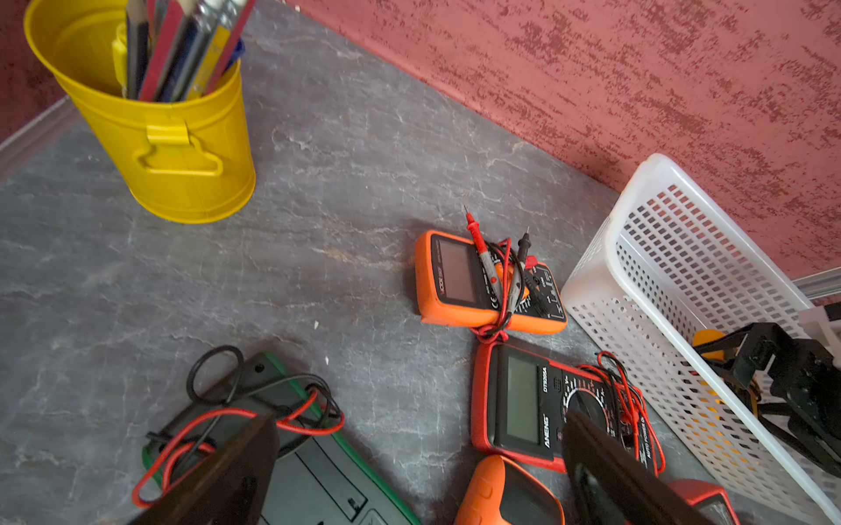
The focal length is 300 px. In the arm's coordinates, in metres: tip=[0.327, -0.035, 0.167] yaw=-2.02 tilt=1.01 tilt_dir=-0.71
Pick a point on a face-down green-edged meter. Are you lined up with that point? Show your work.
Face-down green-edged meter: pixel (318, 481)
Where the gripper would land, going straight down: (339, 427)
Offset right in the picture: about -0.015 m
Offset up in the picture: about -0.027 m
Picture right, in the arm's axes = (cos(yaw), sin(yaw)) = (cos(-2.02), sin(-2.02)) = (-0.434, -0.901)
Picture up, in the arm's axes = (-sin(yaw), cos(yaw)) = (0.901, -0.434)
Move = offset right * picture right + offset up * picture up = -0.015 * (-0.434, -0.901) + (-0.027) * (0.901, -0.434) = (-0.018, 0.025) m
Target = tip + move = (0.327, -0.035) + (-0.018, 0.025) = (0.309, -0.010) m
Distance to move = sqrt((-0.018)^2 + 0.025^2) = 0.031 m
Lined up (within 0.02 m)? 0.031 >= 0.02, so no
